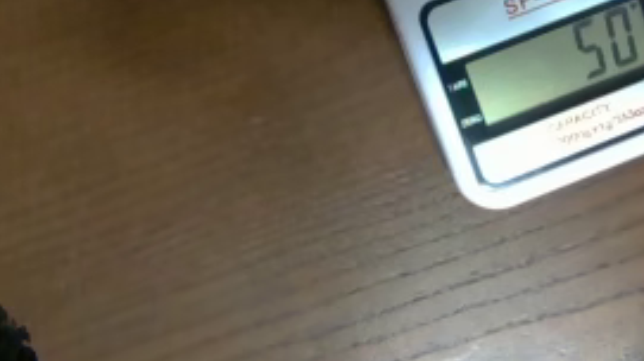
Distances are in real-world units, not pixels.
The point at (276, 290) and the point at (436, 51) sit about 8.6 cm from each other.
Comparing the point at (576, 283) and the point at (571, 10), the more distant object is the point at (576, 283).
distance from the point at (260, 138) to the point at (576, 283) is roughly 10.4 cm
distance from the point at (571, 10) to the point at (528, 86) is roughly 2.4 cm
